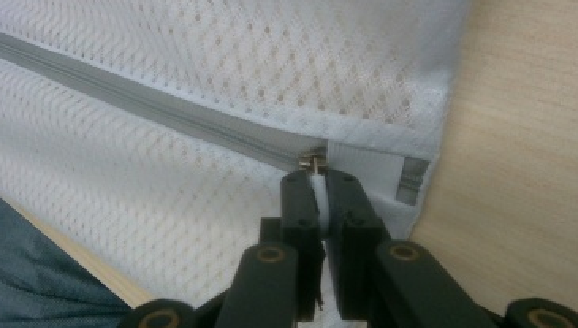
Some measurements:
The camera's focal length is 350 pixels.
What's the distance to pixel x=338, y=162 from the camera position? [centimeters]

12.6

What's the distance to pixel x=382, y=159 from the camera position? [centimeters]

11.3

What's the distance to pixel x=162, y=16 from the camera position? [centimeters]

16.2

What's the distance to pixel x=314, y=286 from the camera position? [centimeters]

7.9

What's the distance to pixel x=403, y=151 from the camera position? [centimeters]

10.6

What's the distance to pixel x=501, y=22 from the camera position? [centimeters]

10.8

